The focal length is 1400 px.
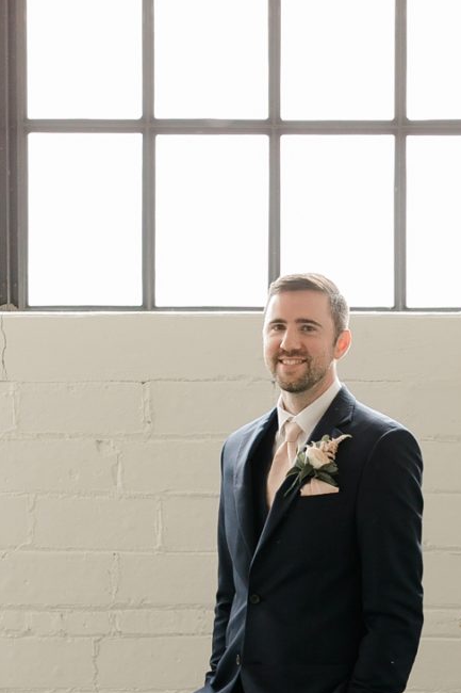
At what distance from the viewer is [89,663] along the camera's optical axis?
3.27 meters

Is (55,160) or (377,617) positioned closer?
(377,617)

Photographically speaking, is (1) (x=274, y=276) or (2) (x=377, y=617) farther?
(1) (x=274, y=276)

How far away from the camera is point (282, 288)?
8.64ft

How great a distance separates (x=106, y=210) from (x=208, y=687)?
1.33m

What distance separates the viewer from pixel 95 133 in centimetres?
353

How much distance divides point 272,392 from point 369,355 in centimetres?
25

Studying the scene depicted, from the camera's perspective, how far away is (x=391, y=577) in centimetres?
244

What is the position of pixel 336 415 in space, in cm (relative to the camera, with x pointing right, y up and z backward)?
(20, -13, -259)

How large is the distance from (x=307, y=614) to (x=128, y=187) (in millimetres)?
1399

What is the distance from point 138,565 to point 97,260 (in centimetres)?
77

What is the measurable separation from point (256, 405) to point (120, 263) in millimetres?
519

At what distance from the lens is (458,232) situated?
3445mm

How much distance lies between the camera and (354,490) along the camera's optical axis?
2.51 metres

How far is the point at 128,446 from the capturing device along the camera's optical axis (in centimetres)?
331

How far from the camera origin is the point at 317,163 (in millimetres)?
3484

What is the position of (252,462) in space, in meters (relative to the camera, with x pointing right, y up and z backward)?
(0.04, -0.22, -2.68)

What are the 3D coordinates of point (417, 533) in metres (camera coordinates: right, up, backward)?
(0.34, -0.34, -2.53)

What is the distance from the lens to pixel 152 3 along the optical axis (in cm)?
355

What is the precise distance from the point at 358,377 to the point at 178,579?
634 mm

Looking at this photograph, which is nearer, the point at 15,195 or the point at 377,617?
the point at 377,617
